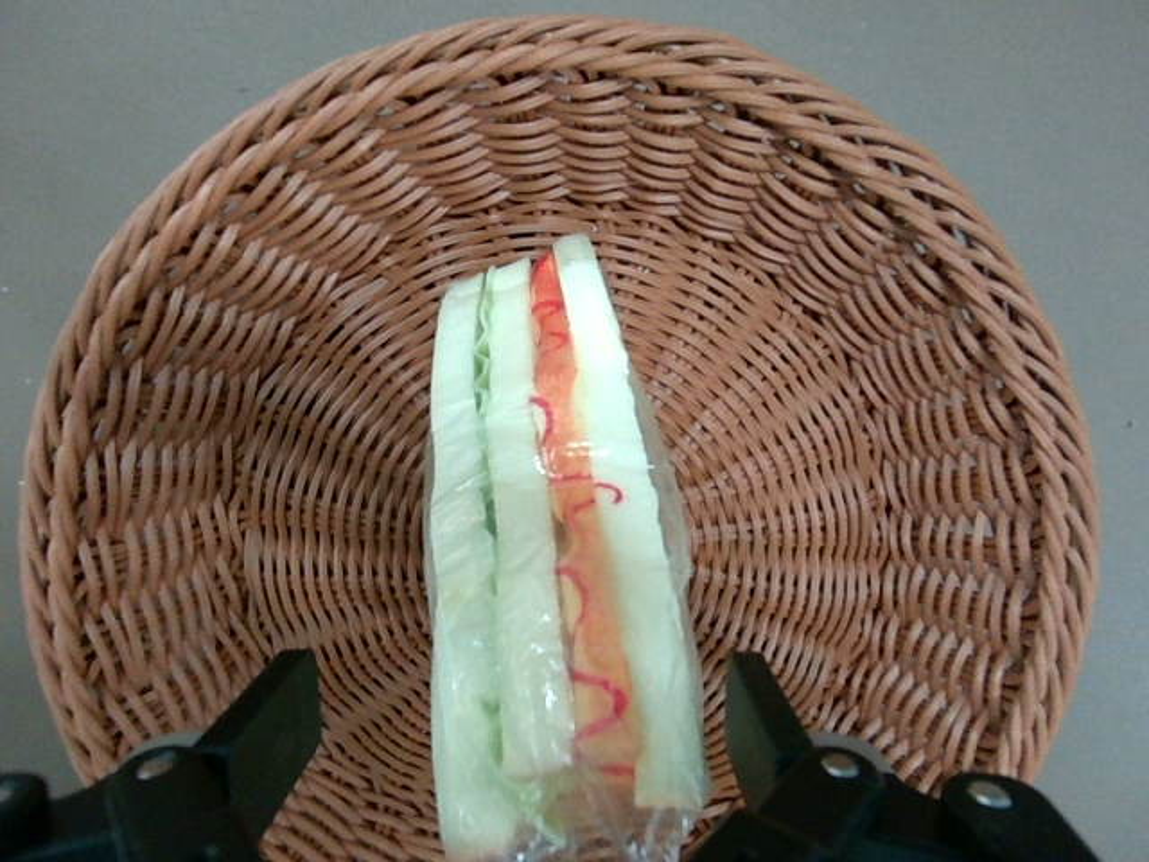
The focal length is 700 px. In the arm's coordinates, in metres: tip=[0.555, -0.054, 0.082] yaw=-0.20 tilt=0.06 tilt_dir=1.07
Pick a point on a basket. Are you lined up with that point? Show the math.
Basket: at (898, 360)
Going straight down, the gripper lands at: (527, 663)
Error right in the image: about 0.111 m
Error up in the image: about 0.070 m
Image right, in the arm's axes = (cos(yaw), sin(yaw)) = (cos(-0.20), sin(-0.20)) = (0.980, -0.199)
Image up, in the arm's axes = (-sin(yaw), cos(yaw)) = (0.199, 0.980)
Move = error right * image right + error up * image up = 0.111 * (0.980, -0.199) + 0.070 * (0.199, 0.980) = (0.123, 0.047) m
New position = tip + move = (0.555, -0.054) + (0.123, 0.047) = (0.678, -0.007) m
Length of the move = sqrt(0.123^2 + 0.047^2) = 0.132 m
Lined up (within 0.02 m)? 0.132 >= 0.02, so no
